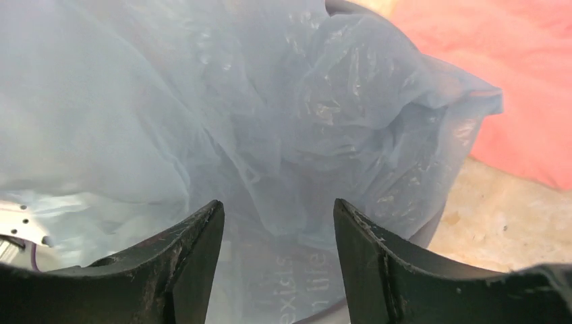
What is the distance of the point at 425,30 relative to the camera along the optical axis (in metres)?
0.433

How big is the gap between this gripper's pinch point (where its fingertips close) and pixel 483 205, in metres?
0.340

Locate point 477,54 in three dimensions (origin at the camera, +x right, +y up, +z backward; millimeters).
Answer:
(267, 153, -402)

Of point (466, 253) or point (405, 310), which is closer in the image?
point (405, 310)

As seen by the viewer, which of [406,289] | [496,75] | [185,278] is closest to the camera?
[406,289]

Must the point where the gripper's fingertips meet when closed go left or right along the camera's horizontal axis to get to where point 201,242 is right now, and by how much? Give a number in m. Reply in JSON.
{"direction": "left", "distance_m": 0.027}

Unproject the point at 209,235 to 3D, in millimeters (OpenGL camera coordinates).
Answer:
(-31, -29, -118)

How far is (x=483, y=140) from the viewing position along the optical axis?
1.237 ft

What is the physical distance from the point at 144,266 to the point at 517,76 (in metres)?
0.473

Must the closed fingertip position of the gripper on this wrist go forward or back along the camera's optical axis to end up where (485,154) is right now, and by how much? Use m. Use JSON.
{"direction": "forward", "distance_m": 0.226}

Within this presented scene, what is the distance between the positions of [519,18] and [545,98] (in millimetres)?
117

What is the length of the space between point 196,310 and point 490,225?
38.8 centimetres

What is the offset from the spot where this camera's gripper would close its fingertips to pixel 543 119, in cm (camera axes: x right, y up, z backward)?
(31.7, 7.5, -20.2)

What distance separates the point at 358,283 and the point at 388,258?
3.1 cm

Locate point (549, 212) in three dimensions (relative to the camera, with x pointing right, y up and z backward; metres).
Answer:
(0.314, -0.058, -0.343)

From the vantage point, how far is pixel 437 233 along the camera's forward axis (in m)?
0.381

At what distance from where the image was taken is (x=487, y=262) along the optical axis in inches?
13.94

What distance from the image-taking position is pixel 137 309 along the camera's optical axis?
0.202 feet

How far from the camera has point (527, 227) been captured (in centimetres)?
34.8

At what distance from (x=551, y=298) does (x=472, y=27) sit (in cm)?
48.4

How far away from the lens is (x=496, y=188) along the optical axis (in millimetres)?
368

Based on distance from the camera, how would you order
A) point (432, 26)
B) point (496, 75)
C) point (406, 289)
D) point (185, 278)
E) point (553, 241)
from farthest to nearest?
point (432, 26) → point (496, 75) → point (553, 241) → point (185, 278) → point (406, 289)

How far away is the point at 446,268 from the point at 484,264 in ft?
1.204

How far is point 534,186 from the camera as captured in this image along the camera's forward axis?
354mm

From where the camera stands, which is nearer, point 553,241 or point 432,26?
point 553,241

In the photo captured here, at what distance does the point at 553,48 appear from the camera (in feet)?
1.180

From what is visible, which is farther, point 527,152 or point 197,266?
point 527,152
